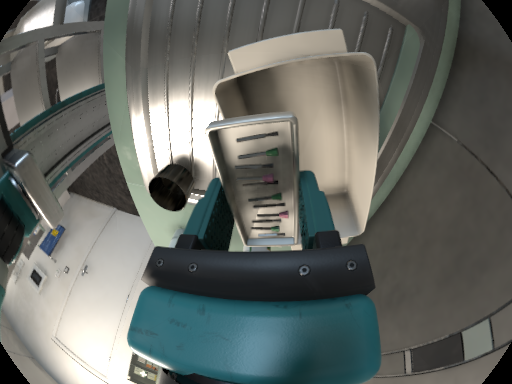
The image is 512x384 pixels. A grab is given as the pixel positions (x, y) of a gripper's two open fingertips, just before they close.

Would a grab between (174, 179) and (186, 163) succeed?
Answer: Yes

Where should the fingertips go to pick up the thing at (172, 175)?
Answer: [[161, 162], [198, 188]]

